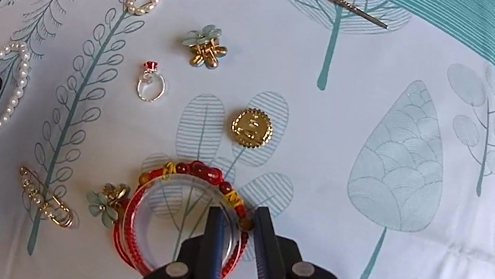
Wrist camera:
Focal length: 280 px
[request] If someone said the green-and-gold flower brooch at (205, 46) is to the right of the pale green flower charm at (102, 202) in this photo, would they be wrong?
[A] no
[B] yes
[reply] [A]
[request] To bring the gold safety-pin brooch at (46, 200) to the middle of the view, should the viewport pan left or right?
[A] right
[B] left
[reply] [B]
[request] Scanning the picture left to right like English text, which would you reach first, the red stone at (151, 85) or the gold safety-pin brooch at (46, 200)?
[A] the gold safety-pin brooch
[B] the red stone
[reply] [A]
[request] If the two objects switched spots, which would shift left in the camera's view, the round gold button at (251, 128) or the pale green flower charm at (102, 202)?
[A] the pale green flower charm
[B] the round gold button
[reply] [B]
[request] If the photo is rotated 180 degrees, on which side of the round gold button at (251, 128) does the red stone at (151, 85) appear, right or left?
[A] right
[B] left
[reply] [A]
